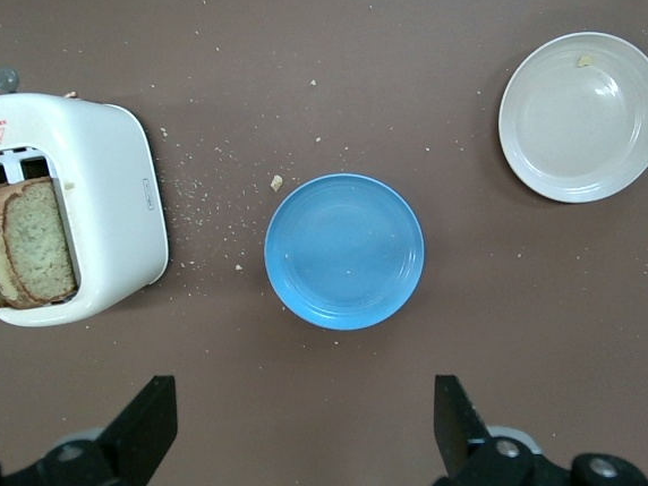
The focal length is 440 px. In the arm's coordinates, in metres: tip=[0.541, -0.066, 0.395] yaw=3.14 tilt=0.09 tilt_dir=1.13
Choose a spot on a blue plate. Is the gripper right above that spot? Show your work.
Blue plate: at (344, 241)
Spot straight below the gripper: (338, 215)
Error right in the image ≈ 0.008 m
Error up in the image ≈ -0.034 m
Image right, in the arm's axes = (cos(yaw), sin(yaw)) = (cos(3.14), sin(3.14)) = (-1.000, 0.002)
Image up, in the arm's axes = (-sin(yaw), cos(yaw)) = (-0.002, -1.000)
Move = error right × image right + error up × image up = 0.008 × (-1.000, 0.002) + (-0.034) × (-0.002, -1.000) = (-0.008, 0.034) m
Target = tip + move = (0.541, -0.066) + (-0.008, 0.034) = (0.533, -0.032) m
Length of the move = √((-0.008)² + 0.034²) = 0.035 m
Lined up (within 0.02 m)? 0.035 ≥ 0.02, so no
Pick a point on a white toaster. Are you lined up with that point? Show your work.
White toaster: at (25, 135)
Spot straight below the gripper: (338, 215)
Error right in the image ≈ -0.278 m
Error up in the image ≈ 0.105 m
Image right, in the arm's axes = (cos(yaw), sin(yaw)) = (cos(3.14), sin(3.14)) = (-1.000, 0.002)
Image up, in the arm's axes = (-sin(yaw), cos(yaw)) = (-0.002, -1.000)
Move = error right × image right + error up × image up = -0.278 × (-1.000, 0.002) + 0.105 × (-0.002, -1.000) = (0.278, -0.106) m
Target = tip + move = (0.541, -0.066) + (0.278, -0.106) = (0.819, -0.172) m
Length of the move = √(0.278² + (-0.106)²) = 0.298 m
Lined up (within 0.02 m)? 0.298 ≥ 0.02, so no
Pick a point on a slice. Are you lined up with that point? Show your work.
Slice: at (19, 220)
Spot straight below the gripper: (338, 215)
Error right in the image ≈ -0.256 m
Error up in the image ≈ 0.034 m
Image right, in the arm's axes = (cos(yaw), sin(yaw)) = (cos(3.14), sin(3.14)) = (-1.000, 0.002)
Image up, in the arm's axes = (-sin(yaw), cos(yaw)) = (-0.002, -1.000)
Move = error right × image right + error up × image up = -0.256 × (-1.000, 0.002) + 0.034 × (-0.002, -1.000) = (0.256, -0.035) m
Target = tip + move = (0.541, -0.066) + (0.256, -0.035) = (0.797, -0.101) m
Length of the move = √(0.256² + (-0.035)²) = 0.258 m
Lined up (within 0.02 m)? 0.258 ≥ 0.02, so no
